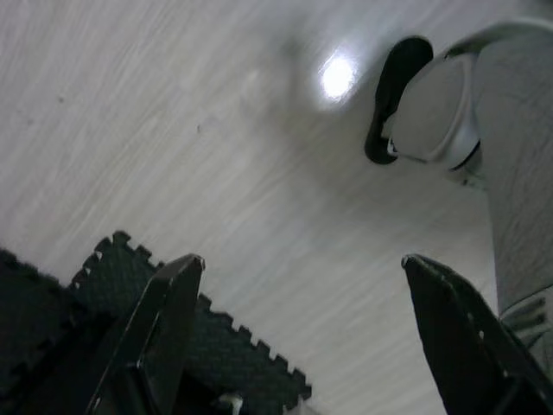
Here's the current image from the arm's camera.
Input: Distance of the dark foam mat seen at (215, 346) from the lens (centimetres)? Just the number.
Output: 69.0
Input: Not the pixel distance, the real one: how far is the dark foam mat seen at (215, 346) from the surface at (168, 149) (centimetres)? Just the number.
Output: 38.9
Input: Compute the depth of the surface at (24, 220) in camera coordinates. Answer in centimetres. Just the number.
Output: 66.8
Input: Does the gap between the lens and the surface at (85, 108) exceed 30 centimetres?
Output: yes
Input: Depth of the surface at (168, 149) from the viewer (centimetres)? Just the number.
Output: 60.8
Input: How far back from the lens is the surface at (215, 37) (centimetres)? Just the number.
Output: 53.3
